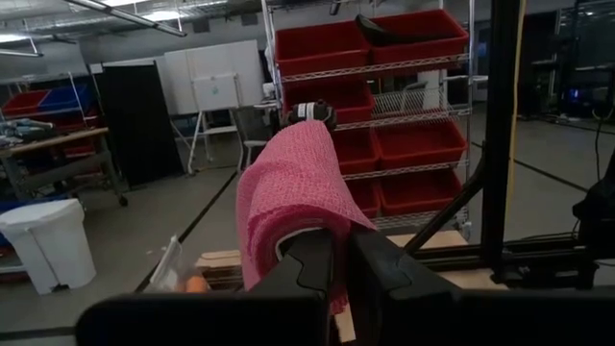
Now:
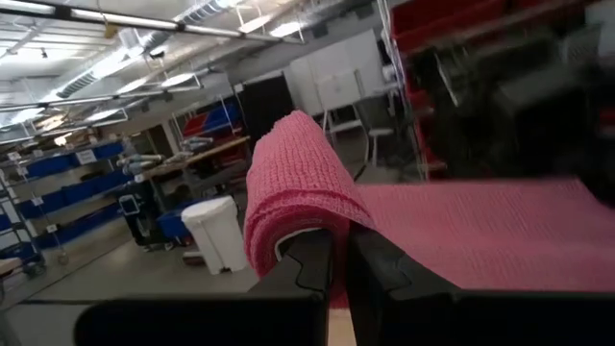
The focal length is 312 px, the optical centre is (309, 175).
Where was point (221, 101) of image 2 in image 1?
[70, 79]
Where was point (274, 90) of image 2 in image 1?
[144, 80]
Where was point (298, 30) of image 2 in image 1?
[177, 19]
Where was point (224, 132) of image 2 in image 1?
[70, 118]
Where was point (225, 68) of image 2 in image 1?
[78, 40]
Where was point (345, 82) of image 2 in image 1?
[224, 85]
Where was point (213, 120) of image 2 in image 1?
[56, 101]
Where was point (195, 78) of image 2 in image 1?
[31, 42]
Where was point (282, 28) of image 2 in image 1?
[159, 13]
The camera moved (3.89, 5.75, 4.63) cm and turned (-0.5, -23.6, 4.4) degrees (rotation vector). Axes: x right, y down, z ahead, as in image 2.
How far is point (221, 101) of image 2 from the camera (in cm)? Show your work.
Match in image 1: (70, 79)
Lens distortion: small
With the camera's turn undone = (70, 79) rotated by (0.5, 23.6, -4.4) degrees = (227, 105)
Parallax in x = 227 - 221 = 6 px, too small to triangulate
Depth ≈ 511.6 cm
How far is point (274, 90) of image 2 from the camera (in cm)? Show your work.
Match in image 1: (144, 80)
Lens distortion: small
With the camera's turn undone = (144, 80) rotated by (0.5, 23.6, -4.4) degrees = (280, 95)
Parallax in x = 280 - 274 = 6 px, too small to triangulate
Depth ≈ 473.5 cm
